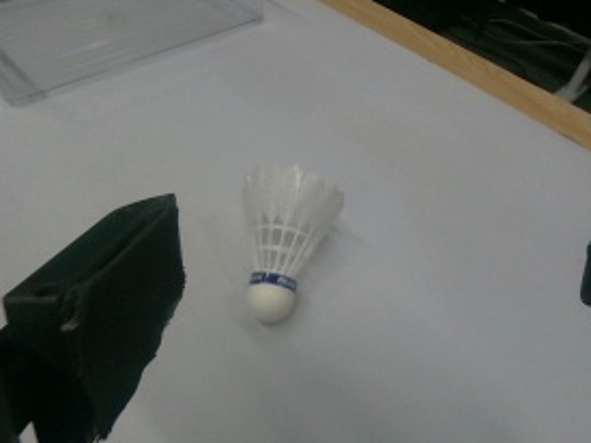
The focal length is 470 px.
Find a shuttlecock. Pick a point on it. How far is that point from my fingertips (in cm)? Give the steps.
Where the fingertips would meet: at (371, 220), depth: about 11.2 cm
Shuttlecock: at (295, 201), depth: about 25.3 cm
Forward = object depth - fingertip depth = 25.3 - 11.2 = 14.1 cm
Right of the fingertips: about -3.0 cm
Down from the fingertips: about -0.2 cm
Straight-line distance = sqrt(forward^2 + right^2 + down^2) = sqrt(14.1^2 + (-3.0)^2 + (-0.2)^2) = 14.4 cm
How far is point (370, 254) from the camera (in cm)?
29.6
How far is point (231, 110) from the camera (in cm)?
37.4
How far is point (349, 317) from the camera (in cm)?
26.4
